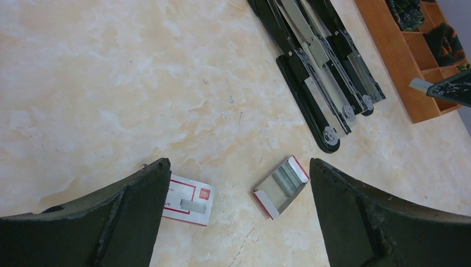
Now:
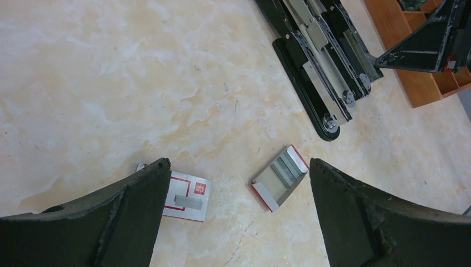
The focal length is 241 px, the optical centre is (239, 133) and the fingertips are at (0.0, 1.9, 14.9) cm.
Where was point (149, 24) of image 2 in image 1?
[162, 40]
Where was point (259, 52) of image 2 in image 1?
[263, 67]
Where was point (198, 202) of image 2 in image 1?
[202, 206]
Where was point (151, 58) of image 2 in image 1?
[163, 71]
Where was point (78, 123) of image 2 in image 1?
[94, 129]
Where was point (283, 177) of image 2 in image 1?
[284, 187]
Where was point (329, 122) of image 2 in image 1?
[329, 134]
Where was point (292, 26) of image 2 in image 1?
[295, 44]
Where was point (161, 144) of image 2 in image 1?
[170, 151]
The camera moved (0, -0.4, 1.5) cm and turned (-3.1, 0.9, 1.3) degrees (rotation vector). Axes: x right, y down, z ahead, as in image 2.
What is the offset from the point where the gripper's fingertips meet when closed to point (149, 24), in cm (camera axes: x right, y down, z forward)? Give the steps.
Same point in image 1: (162, 40)
Lens distortion: small
With the camera's turn undone = (162, 40) rotated by (3.1, -0.9, -1.3) degrees = (154, 26)
Parallax in x = 154 − 149 = 5 px, too small to triangulate
Depth ≈ 25.5 cm
Right of the camera ≈ -9.7 cm
Down from the camera ≈ -11.7 cm
Offset = (right, down, depth) − fingertips = (-9.7, -11.7, 25.5) − (0.0, 1.9, 14.9) = (-9.7, -13.6, 10.6) cm
If I closed now, would that point be between the fingertips? no
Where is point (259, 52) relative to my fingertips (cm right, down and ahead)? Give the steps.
Same point in image 1: (263, 67)
Lens distortion: small
With the camera's turn undone = (263, 67) rotated by (3.1, -0.9, -1.3) degrees = (258, 52)
Parallax in x = 258 − 259 = -1 px, too small to triangulate
Depth ≈ 31.6 cm
Right of the camera = (x − centre x) × depth ÷ focal length = (259 − 239) × 31.6 ÷ 241 = 2.6 cm
Down from the camera = (y − centre y) × depth ÷ focal length = (52 − 133) × 31.6 ÷ 241 = -10.6 cm
Offset = (right, down, depth) − fingertips = (2.6, -10.6, 31.6) − (0.0, 1.9, 14.9) = (2.6, -12.5, 16.7) cm
If I closed now, would that point be between the fingertips? no
